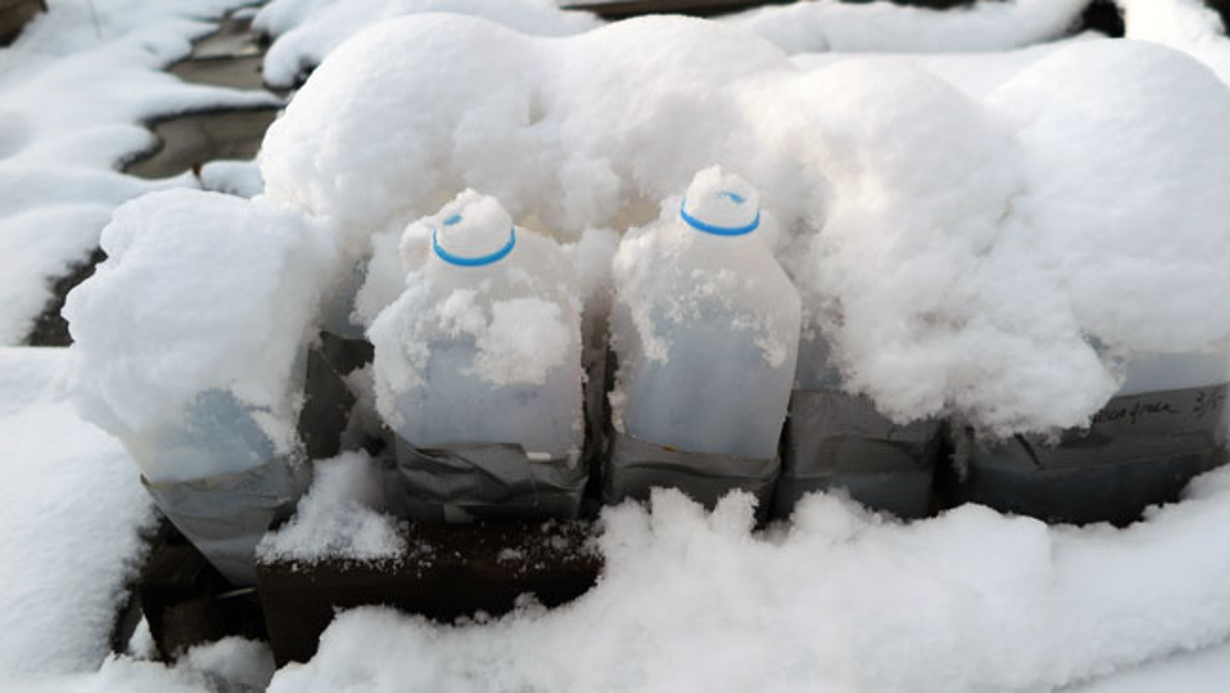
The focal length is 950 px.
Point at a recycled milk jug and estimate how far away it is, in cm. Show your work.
Location: (699, 349)
Endpoints: (687, 493), (718, 167)
Span in pixels = √((718 - 687)² + (493 - 167)²) = 327 px
True span ≈ 23.0 cm
Depth = focal length · true span / span in pixels = 950 · 23.0 / 327 = 66.8 cm
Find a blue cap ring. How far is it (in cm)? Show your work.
Location: (474, 260)
Endpoints: (436, 252), (511, 250)
Span in pixels = √((511 - 436)² + (252 - 250)²) = 75 px
True span ≈ 5.0 cm
Depth = focal length · true span / span in pixels = 950 · 5.0 / 75 = 63.3 cm
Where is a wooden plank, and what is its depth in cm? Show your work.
Location: (428, 580)
Endpoints: (265, 606), (595, 553)
Span in pixels = √((595 - 265)² + (606 - 553)²) = 334 px
True span ≈ 24.1 cm
Depth = focal length · true span / span in pixels = 950 · 24.1 / 334 = 68.5 cm
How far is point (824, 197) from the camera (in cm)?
70.3
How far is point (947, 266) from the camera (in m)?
0.652
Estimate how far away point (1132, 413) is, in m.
0.687
